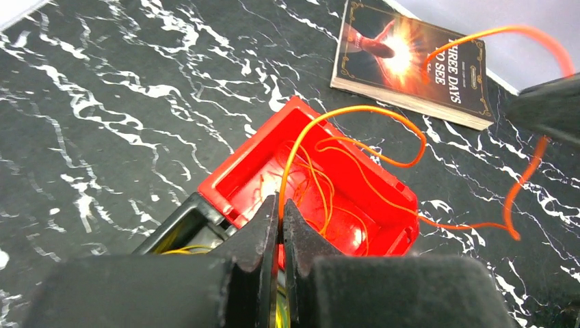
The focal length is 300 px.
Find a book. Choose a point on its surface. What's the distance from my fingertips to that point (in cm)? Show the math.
Where the fingertips would meet: at (279, 202), depth ≈ 14.9 cm
Book: at (387, 41), depth ≈ 39.1 cm
Forward = object depth - fingertip depth = 39.1 - 14.9 = 24.2 cm
Right of the fingertips ≈ 13.9 cm
Down from the fingertips ≈ -18.5 cm
Total distance = sqrt(forward^2 + right^2 + down^2) = sqrt(24.2^2 + 13.9^2 + (-18.5)^2) = 33.5 cm
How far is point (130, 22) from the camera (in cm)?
35.0
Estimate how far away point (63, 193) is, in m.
0.28
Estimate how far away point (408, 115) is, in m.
0.37
